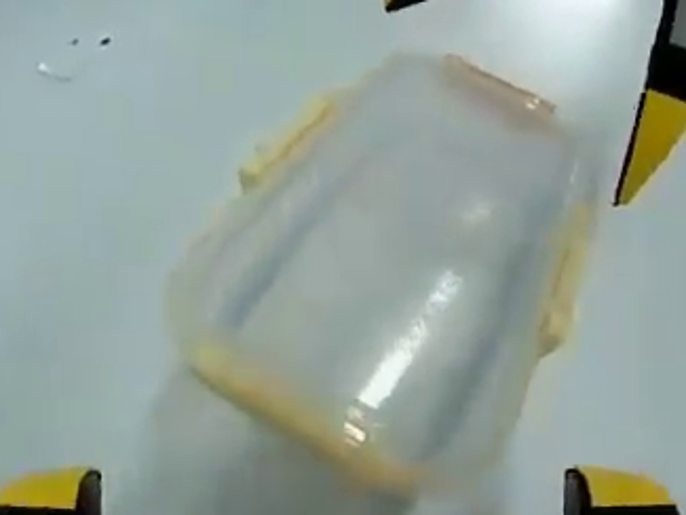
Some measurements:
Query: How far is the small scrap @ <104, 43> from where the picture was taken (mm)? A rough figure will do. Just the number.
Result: 318
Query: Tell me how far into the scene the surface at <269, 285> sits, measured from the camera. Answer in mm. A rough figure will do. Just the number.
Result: 209
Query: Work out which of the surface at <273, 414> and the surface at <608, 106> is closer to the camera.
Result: surface at <273, 414>
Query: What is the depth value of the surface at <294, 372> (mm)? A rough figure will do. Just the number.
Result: 189
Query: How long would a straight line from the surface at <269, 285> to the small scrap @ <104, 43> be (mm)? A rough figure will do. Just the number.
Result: 287
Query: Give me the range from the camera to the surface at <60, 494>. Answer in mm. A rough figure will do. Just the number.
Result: 76
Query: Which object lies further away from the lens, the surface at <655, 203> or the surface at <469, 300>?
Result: surface at <655, 203>
